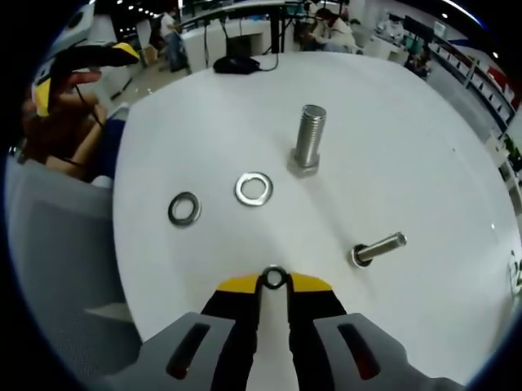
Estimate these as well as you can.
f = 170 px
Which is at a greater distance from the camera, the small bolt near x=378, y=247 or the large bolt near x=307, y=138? large bolt
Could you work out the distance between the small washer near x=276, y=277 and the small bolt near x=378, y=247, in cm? 7.8
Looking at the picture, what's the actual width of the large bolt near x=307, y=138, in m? 0.019
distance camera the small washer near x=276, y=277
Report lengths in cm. 12.3
